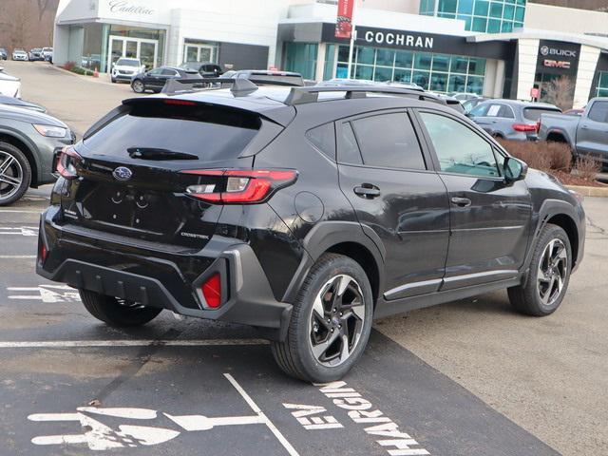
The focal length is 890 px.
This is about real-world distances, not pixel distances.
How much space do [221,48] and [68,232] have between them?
57396 mm

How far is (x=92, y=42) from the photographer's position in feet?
211

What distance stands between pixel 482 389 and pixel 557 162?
45.0 feet

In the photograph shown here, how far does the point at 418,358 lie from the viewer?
5.79 meters

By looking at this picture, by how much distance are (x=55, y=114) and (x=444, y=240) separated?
915 inches

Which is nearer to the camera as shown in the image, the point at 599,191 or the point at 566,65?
the point at 599,191

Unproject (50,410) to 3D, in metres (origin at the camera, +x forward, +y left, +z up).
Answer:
(4.41, 1.26, -0.91)

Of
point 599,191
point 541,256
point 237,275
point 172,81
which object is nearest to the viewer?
point 237,275

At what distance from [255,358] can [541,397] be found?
1.73 m

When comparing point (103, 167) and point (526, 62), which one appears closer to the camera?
point (103, 167)

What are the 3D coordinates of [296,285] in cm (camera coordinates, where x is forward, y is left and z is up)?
(484, 4, -31)

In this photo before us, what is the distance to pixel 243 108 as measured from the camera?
4.99m

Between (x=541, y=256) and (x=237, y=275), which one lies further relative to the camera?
(x=541, y=256)

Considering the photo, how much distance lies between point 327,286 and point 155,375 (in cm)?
110

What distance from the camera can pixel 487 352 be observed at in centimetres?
607

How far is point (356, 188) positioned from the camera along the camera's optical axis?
17.2 feet

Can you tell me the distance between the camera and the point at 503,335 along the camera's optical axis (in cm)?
656

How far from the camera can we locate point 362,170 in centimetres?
534

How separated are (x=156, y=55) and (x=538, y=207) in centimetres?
5742

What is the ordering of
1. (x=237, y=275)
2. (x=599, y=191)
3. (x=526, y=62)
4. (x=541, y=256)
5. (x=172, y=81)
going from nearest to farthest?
(x=237, y=275) → (x=172, y=81) → (x=541, y=256) → (x=599, y=191) → (x=526, y=62)

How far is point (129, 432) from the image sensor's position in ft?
13.9

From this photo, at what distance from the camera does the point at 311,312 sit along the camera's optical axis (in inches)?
194

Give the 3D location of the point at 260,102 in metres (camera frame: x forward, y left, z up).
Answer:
(5.22, 0.25, 0.74)
